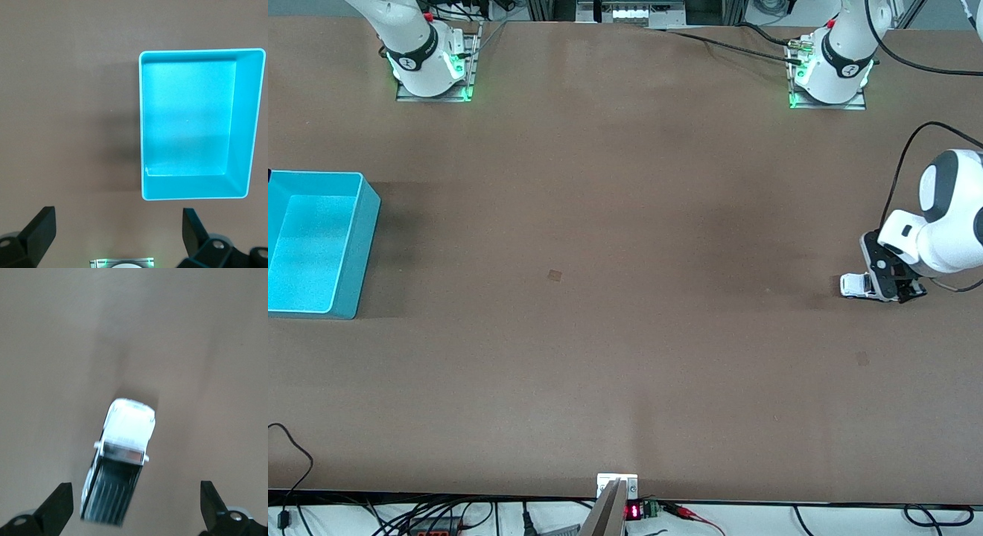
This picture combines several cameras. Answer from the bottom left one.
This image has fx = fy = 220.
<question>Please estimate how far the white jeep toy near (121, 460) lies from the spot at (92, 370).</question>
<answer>100 millimetres</answer>
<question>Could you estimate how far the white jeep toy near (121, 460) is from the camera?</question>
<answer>210 millimetres</answer>
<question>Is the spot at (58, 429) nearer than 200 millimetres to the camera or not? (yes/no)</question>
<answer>no</answer>
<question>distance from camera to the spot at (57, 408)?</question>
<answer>242 millimetres</answer>
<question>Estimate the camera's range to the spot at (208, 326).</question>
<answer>236 millimetres</answer>
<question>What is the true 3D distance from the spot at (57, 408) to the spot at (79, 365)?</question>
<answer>52 millimetres</answer>
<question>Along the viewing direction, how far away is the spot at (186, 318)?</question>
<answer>233 millimetres</answer>
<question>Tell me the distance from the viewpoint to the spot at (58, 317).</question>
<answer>226 millimetres</answer>
